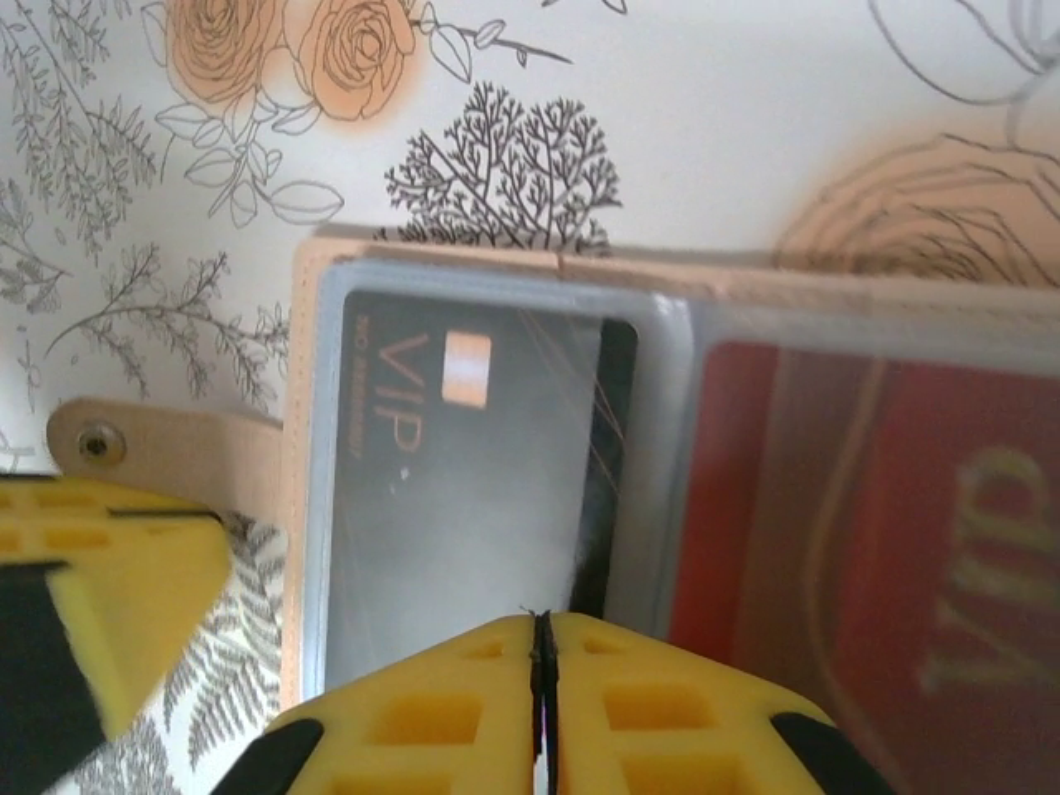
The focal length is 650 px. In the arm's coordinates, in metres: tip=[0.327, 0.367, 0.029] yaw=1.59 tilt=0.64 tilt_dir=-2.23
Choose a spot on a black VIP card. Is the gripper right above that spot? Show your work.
Black VIP card: pixel (462, 481)
Spot straight below the gripper: (585, 610)
Error right in the image ≈ -0.018 m
Error up in the image ≈ 0.021 m
Image right, in the arm's axes = (cos(yaw), sin(yaw)) = (cos(1.59), sin(1.59)) = (-0.019, 1.000)
Image up, in the arm's axes = (-sin(yaw), cos(yaw)) = (-1.000, -0.019)
Move = error right × image right + error up × image up = -0.018 × (-0.019, 1.000) + 0.021 × (-1.000, -0.019) = (-0.021, -0.018) m
Target = tip + move = (0.327, 0.367) + (-0.021, -0.018) = (0.306, 0.349) m
Length of the move = √((-0.021)² + (-0.018)²) = 0.028 m
Lined up (within 0.02 m)? 0.028 ≥ 0.02, so no
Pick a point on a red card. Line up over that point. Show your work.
Red card: pixel (878, 496)
Spot straight below the gripper: (585, 610)
Error right in the image ≈ 0.042 m
Error up in the image ≈ 0.022 m
Image right, in the arm's axes = (cos(yaw), sin(yaw)) = (cos(1.59), sin(1.59)) = (-0.019, 1.000)
Image up, in the arm's axes = (-sin(yaw), cos(yaw)) = (-1.000, -0.019)
Move = error right × image right + error up × image up = 0.042 × (-0.019, 1.000) + 0.022 × (-1.000, -0.019) = (-0.023, 0.042) m
Target = tip + move = (0.327, 0.367) + (-0.023, 0.042) = (0.304, 0.409) m
Length of the move = √((-0.023)² + 0.042²) = 0.048 m
Lined up before moving (within 0.02 m)? 0.048 ≥ 0.02, so no
